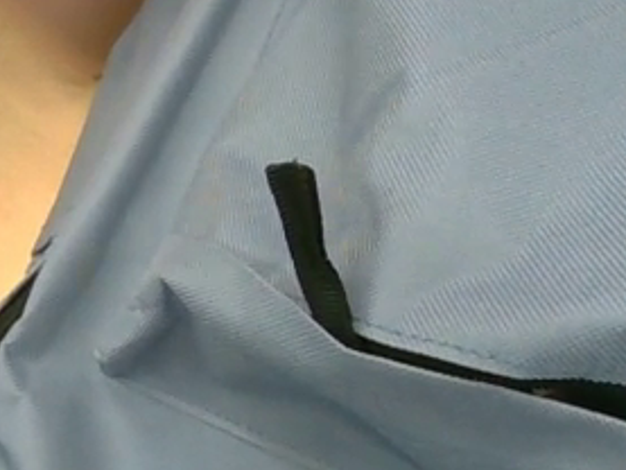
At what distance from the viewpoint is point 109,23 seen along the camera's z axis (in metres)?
0.365

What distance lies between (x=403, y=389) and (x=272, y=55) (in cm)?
11.9

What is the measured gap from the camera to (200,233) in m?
0.255

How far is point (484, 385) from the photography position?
0.205 meters

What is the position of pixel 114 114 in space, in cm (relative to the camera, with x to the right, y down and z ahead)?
(-6.2, -3.7, 29.9)

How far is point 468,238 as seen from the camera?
0.212 metres

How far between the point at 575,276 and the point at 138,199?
0.131m

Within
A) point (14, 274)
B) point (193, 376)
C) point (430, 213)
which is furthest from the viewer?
point (14, 274)

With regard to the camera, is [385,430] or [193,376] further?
[193,376]

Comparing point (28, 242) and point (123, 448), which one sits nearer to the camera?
point (123, 448)

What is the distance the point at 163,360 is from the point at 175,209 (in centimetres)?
4.6

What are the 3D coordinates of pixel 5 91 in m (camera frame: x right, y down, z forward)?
(-0.135, -0.063, 0.416)

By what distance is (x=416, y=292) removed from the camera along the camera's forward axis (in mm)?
211

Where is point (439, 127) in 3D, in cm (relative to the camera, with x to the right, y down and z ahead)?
(2.6, -2.3, 22.4)

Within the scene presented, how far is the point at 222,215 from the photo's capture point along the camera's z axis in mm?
255

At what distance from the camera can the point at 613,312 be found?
7.71 inches

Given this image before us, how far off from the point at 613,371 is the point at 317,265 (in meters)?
0.059

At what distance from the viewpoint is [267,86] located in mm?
285

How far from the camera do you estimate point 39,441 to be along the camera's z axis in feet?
0.873

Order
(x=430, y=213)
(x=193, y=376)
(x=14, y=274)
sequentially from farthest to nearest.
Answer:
(x=14, y=274) > (x=193, y=376) > (x=430, y=213)

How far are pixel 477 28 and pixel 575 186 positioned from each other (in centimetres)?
4.6

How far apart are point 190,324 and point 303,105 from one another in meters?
0.071
